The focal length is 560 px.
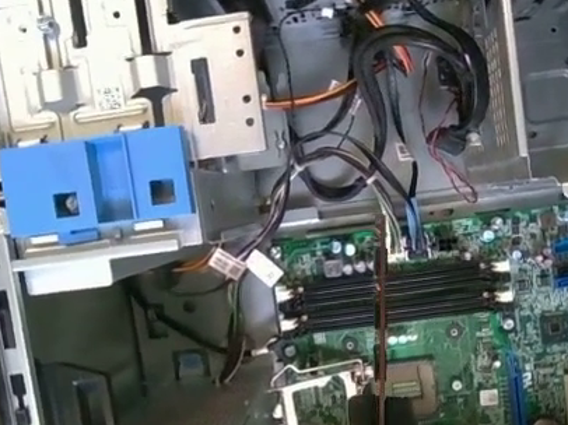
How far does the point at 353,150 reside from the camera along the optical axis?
1.275 feet

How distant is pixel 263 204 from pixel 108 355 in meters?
0.14

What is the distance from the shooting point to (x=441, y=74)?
0.36m

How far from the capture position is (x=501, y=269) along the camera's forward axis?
355 mm

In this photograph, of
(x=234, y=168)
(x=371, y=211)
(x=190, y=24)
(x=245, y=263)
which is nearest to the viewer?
(x=190, y=24)

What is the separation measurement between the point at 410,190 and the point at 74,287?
219 millimetres

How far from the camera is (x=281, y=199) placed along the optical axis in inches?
13.70

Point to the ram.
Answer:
(382,320)

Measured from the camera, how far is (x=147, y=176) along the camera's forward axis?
0.25 m

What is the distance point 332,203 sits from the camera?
1.309 feet

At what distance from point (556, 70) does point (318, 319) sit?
9.61 inches

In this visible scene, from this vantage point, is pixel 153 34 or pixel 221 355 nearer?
pixel 153 34

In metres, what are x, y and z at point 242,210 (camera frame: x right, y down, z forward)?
(-0.024, -0.001, 0.334)

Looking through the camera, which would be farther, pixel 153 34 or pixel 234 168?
pixel 234 168

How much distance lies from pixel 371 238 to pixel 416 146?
0.07m

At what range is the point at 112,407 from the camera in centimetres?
26.7

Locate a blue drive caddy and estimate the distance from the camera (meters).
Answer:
(97, 188), 0.251 meters

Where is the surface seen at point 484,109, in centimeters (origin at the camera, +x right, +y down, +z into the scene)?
(11.1, -5.7, 29.8)

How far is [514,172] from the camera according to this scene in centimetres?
27.0
